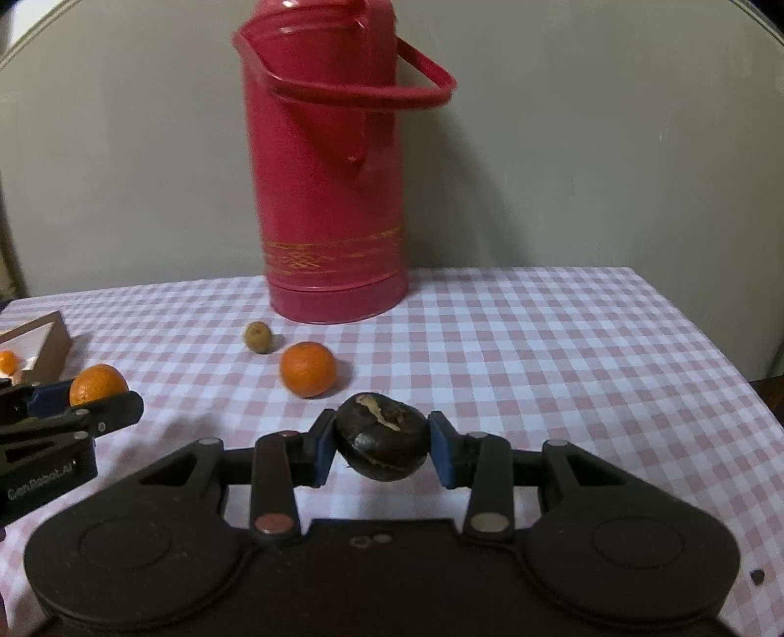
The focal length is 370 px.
**Question:** Exchanging the dark brown fruit located at (382, 434) with the brownish fruit located at (257, 337), does the dark brown fruit located at (382, 434) travel toward the image's left or right side?
**Answer:** left

**Question:** If a person described the brownish fruit located at (257, 337) as being to the left of the dark brown fruit located at (382, 434) here, did they make an error?
**Answer:** no

**Question:** Scanning the photo bottom row first and moving up, which gets encountered earlier, the brownish fruit located at (257, 337) or the red flask?
**Answer:** the brownish fruit

**Question:** Treating the image as a 2D array with row 0 at the bottom, is the dark brown fruit located at (382, 434) in a lower-numbered row than the red flask?
**Answer:** yes

